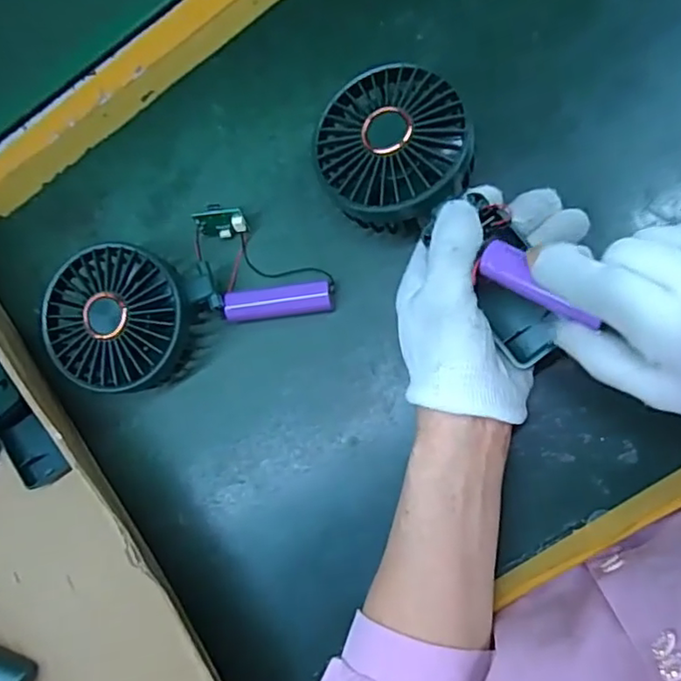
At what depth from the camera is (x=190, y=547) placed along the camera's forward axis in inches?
14.80

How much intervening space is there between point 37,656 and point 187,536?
5.13 inches

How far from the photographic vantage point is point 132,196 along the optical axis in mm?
410

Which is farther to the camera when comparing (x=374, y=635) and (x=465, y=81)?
(x=465, y=81)

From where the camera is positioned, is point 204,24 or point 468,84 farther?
point 204,24

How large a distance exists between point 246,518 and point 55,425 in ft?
0.410

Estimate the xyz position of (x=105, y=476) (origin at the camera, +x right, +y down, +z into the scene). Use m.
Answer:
(-0.153, 0.089, 0.390)

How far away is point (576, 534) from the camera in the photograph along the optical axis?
1.094ft

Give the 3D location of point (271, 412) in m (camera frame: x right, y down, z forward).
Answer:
(-0.043, 0.046, 0.377)

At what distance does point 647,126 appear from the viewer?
0.352 meters

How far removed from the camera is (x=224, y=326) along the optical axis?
39.1 cm

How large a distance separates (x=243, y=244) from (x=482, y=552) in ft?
0.771

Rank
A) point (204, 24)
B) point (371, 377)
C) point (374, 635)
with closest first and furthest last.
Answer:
point (374, 635)
point (371, 377)
point (204, 24)

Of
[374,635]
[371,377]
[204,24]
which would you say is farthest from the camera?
[204,24]

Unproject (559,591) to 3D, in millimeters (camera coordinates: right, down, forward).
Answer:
(125, 143, 325)

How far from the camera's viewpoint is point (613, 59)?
0.359 metres

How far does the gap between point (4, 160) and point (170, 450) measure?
23.4 centimetres

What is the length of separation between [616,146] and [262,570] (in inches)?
13.03

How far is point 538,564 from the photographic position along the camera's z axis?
33.6 centimetres

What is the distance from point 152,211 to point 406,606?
29.2cm

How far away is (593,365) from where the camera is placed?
0.885 ft

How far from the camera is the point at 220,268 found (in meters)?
0.391
